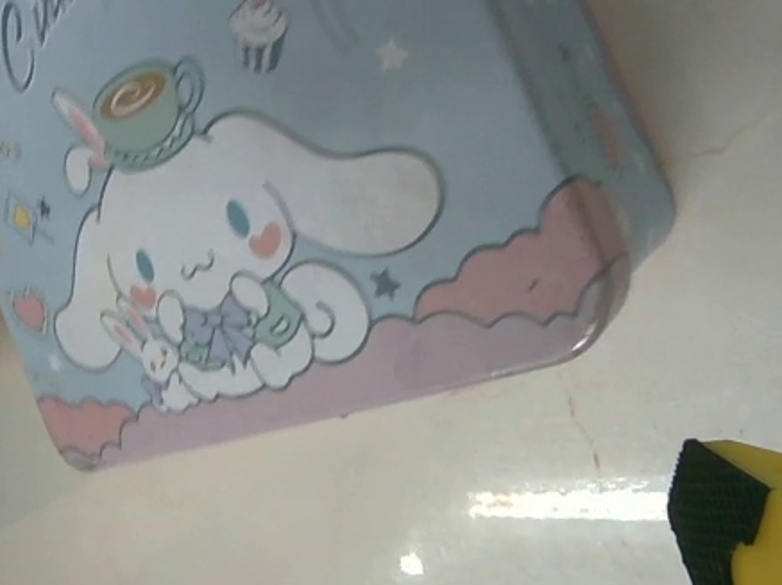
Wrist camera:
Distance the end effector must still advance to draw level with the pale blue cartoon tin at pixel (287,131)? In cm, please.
~6.2 cm

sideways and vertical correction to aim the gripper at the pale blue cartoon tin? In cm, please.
Left: 0.8 cm, then up: 2.6 cm

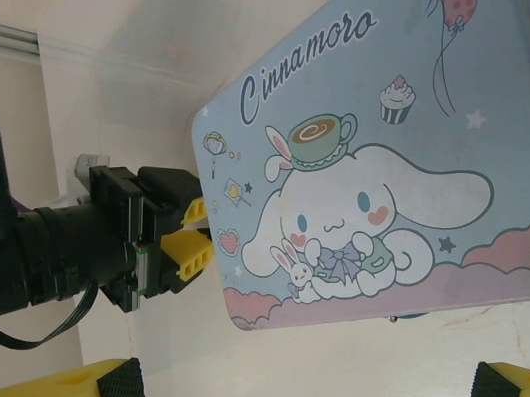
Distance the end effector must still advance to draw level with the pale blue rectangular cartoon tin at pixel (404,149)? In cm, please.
~7.2 cm

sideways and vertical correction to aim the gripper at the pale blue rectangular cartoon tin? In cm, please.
Right: 3.5 cm, then up: 3.8 cm

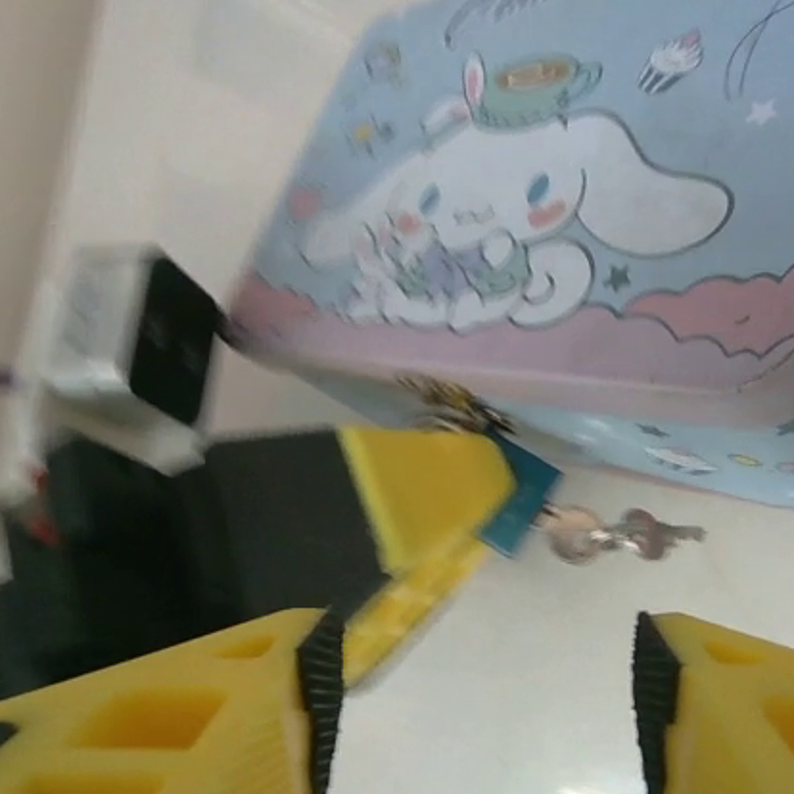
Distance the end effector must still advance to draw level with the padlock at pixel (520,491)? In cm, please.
~8.0 cm

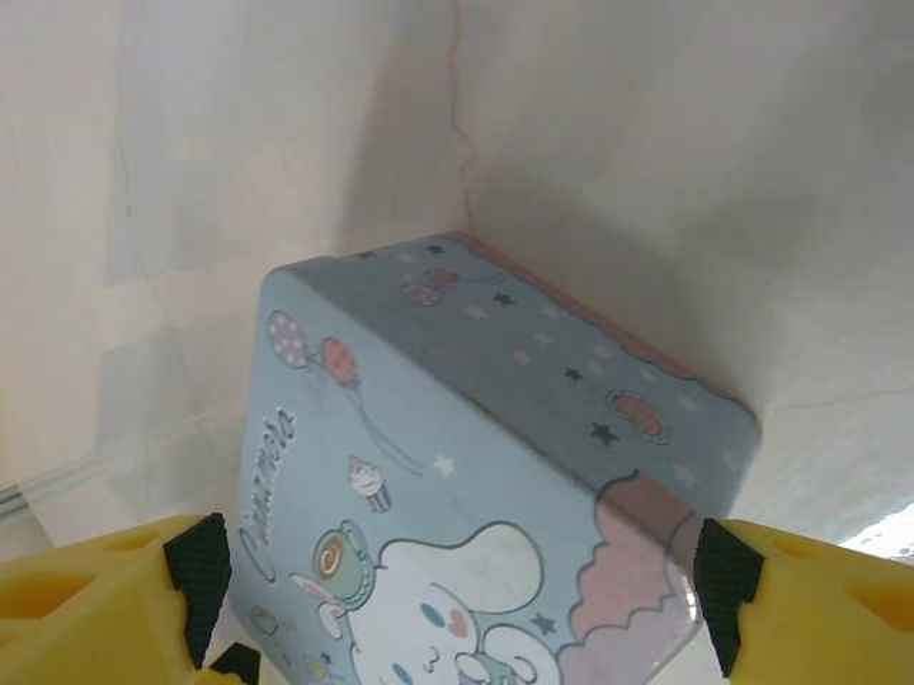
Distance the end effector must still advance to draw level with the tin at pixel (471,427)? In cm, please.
~3.2 cm

